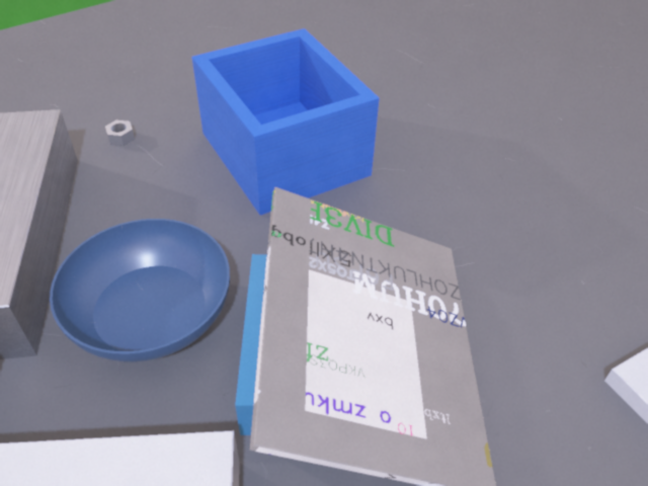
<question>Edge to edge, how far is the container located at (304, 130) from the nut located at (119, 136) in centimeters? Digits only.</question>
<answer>4.5</answer>
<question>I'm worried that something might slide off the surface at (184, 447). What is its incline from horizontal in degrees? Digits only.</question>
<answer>0</answer>
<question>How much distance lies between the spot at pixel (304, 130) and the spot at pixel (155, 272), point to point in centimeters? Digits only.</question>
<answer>11.1</answer>
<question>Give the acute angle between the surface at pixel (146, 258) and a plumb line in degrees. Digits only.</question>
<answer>50</answer>
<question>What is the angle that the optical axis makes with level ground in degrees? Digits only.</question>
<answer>47</answer>
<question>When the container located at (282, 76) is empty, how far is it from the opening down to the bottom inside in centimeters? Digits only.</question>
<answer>5.0</answer>
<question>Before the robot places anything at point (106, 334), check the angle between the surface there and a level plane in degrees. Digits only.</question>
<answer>1</answer>
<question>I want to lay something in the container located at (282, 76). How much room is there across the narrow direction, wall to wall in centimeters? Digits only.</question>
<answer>6.3</answer>
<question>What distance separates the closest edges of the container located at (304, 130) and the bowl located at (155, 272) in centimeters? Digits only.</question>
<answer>4.8</answer>
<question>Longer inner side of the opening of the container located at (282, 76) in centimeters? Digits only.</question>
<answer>7.6</answer>
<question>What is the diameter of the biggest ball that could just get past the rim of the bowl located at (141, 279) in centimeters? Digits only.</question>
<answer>8.1</answer>
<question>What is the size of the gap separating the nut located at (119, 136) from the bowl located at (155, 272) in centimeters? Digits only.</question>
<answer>10.5</answer>
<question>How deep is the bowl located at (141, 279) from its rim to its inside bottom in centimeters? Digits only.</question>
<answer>2.1</answer>
